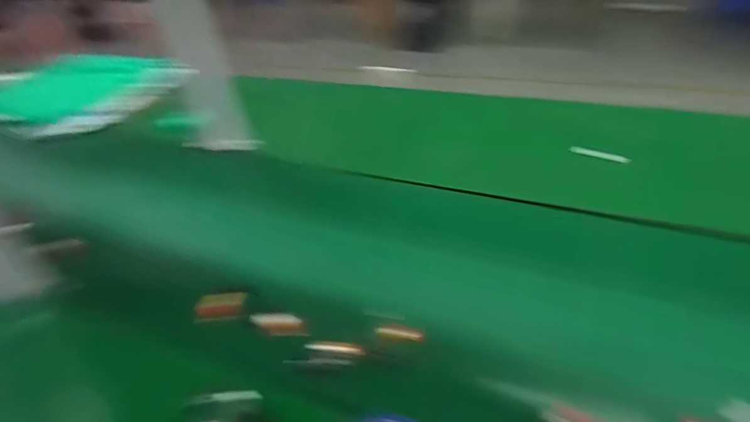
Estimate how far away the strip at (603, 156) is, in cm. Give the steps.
Edge pixels: (569, 148), (630, 161)
Physical size ≈ 11.2 cm
Size in pixels = √((630 − 569)² + (161 − 148)²) = 62 px
Focal length ≈ 410 px
Distance from the camera = focal length × physical size ÷ size in pixels = 410 × 11.2 ÷ 62 = 74.1 cm
